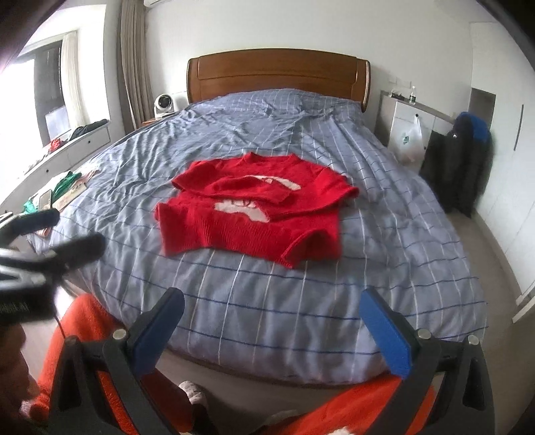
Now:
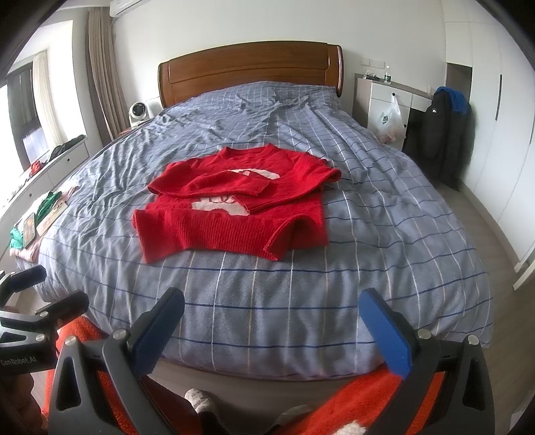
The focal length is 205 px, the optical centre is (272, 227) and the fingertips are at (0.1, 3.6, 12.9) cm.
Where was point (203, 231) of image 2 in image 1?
[224, 232]
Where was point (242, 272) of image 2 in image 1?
[258, 275]
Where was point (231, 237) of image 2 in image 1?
[250, 241]
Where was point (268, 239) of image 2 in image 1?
[285, 248]
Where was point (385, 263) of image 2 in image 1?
[390, 282]
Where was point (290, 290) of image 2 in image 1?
[301, 297]
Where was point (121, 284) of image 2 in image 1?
[137, 272]
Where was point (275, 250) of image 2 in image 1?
[291, 258]
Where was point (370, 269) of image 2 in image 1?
[376, 286]
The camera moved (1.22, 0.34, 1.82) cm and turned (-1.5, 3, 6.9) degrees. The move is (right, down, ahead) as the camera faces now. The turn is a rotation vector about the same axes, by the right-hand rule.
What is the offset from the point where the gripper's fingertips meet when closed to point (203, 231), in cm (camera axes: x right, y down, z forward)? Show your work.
In image 1: (224, 232)
Lens distortion: too large to triangulate
Estimated depth: about 27.6 cm
Right of the camera: about -9.7 cm
Down from the camera: about 0.6 cm
Offset = (right, down, depth) - fingertips = (-9.7, 0.6, 27.6) - (0.1, 3.6, 12.9) = (-9.8, -3.0, 14.7) cm
Between the fingers? no
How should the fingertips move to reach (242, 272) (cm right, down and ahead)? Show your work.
In image 1: (258, 275)
Lens distortion: small
With the camera's turn undone = (258, 275) rotated by (1.5, -3, -6.9) degrees = (253, 272)
Shift in x = 253 - 242 = 11 px
Pixels from centre = 253 - 272 = -19 px
Depth = (focal length * move right - pixels from centre * move ahead) / shift = (205 * 1.22 - (-19) * 1.82) / 11 = (250.1 - (-34.58)) / 11 = 284.68 / 11 = 25.9 cm
Right of the camera: about -3.9 cm
Down from the camera: about 5.9 cm
Offset = (right, down, depth) - fingertips = (-3.9, 5.9, 25.9) - (0.1, 3.6, 12.9) = (-4.0, 2.3, 13.0) cm
Between the fingers? no
